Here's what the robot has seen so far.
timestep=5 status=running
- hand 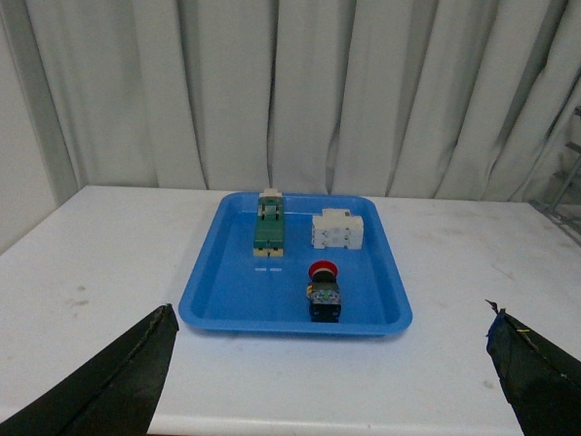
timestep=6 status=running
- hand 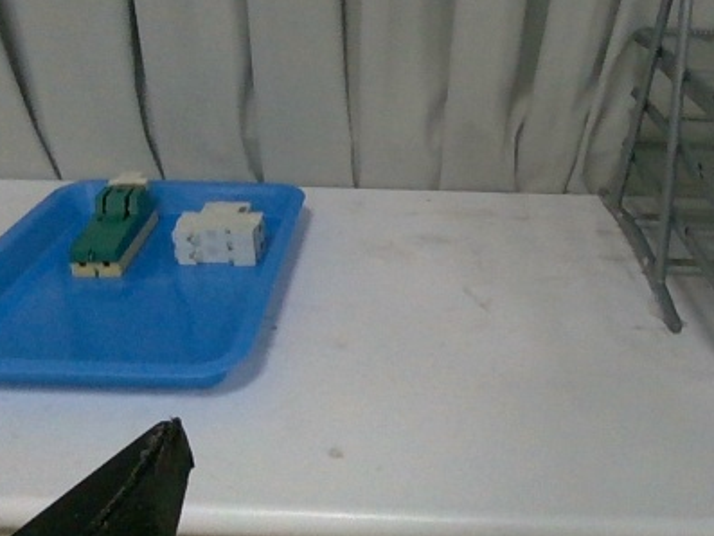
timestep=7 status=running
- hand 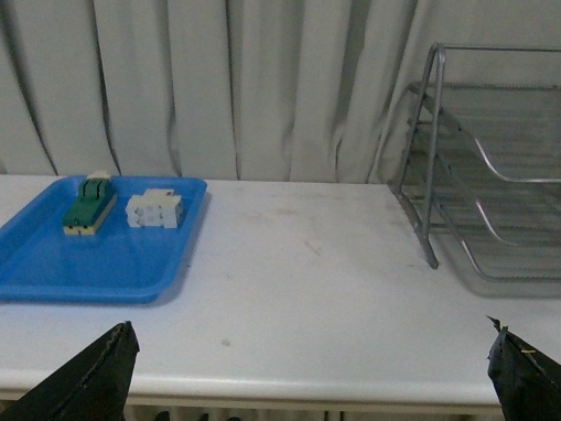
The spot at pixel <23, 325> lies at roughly 46.6 cm from the camera.
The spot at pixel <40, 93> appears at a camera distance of 70.3 cm.
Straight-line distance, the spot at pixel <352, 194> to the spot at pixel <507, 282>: 30.0 cm.
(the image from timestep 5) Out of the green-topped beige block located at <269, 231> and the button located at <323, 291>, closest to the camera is the button.
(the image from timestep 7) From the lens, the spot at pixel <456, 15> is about 63.9 cm away.
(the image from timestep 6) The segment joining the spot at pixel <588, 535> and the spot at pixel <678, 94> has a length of 36.4 cm.
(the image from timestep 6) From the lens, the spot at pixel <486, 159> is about 74.2 cm away.
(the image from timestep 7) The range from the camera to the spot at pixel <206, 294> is 52.2 cm.
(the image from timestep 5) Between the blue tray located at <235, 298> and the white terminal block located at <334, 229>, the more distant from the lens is the white terminal block.
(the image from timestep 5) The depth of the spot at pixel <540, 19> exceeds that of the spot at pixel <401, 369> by 16.2 cm.
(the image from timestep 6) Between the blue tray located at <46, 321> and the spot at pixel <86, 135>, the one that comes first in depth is the blue tray located at <46, 321>.
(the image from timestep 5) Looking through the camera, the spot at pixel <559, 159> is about 69.1 cm away.
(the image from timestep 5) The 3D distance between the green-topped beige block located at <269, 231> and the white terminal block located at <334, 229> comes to 9.6 cm.
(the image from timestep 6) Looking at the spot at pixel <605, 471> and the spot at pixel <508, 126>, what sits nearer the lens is the spot at pixel <605, 471>.
